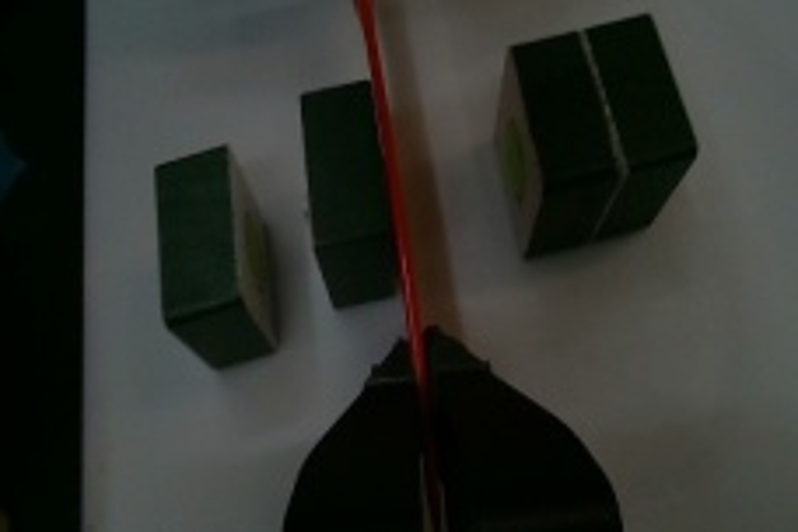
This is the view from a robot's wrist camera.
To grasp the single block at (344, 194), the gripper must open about 20 mm.
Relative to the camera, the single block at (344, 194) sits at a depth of 142 mm.
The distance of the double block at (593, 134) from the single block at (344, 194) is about 67 mm.
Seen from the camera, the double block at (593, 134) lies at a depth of 143 mm.
